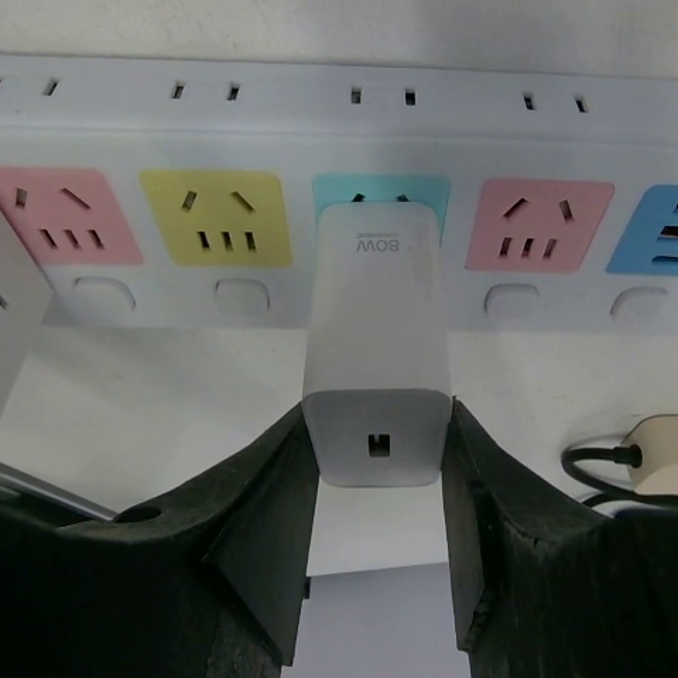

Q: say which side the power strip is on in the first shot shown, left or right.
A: left
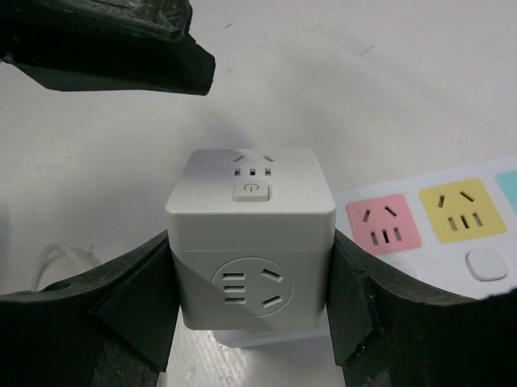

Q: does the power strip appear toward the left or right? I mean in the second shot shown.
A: right
